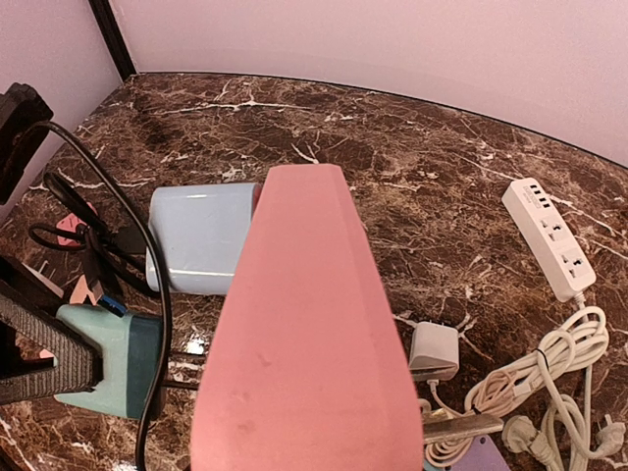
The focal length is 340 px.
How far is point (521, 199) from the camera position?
346 mm

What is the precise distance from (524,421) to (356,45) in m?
0.555

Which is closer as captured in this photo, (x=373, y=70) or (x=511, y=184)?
(x=511, y=184)

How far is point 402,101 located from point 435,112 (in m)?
0.056

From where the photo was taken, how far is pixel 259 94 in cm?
53.1

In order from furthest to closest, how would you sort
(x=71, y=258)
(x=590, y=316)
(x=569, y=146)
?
(x=569, y=146) → (x=71, y=258) → (x=590, y=316)

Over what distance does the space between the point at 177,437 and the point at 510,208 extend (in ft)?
1.477

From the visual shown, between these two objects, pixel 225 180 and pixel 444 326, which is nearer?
pixel 444 326

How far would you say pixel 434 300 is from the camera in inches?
12.61

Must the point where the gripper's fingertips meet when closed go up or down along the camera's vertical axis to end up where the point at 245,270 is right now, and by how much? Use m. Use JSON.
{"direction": "up", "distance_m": 0.045}

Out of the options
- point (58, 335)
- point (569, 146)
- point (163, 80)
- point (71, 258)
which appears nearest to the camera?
point (58, 335)

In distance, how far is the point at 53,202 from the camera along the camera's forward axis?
17.20 inches

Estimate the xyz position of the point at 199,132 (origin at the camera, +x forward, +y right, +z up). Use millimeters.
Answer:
(486, -162, 159)

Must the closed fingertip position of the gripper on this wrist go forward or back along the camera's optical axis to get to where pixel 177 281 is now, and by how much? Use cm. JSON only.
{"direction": "forward", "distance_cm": 2.2}

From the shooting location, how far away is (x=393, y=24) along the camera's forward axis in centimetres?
43.5

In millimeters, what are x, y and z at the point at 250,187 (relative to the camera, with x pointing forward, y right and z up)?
(118, -19, 17)

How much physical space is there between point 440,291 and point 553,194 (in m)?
0.250

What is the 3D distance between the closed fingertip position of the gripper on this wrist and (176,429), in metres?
0.246

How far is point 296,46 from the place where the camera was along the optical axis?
0.523 m

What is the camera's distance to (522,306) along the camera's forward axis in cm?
30.6

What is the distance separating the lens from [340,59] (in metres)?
0.519

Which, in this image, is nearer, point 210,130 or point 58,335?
point 58,335

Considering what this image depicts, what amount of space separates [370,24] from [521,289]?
436mm

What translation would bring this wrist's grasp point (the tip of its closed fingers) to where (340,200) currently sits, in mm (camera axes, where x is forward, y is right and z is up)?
(5, 10, 62)

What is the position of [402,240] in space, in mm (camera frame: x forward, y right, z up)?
(361, 108, -5)

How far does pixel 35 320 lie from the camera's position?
0.088 metres

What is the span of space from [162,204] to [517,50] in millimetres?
536
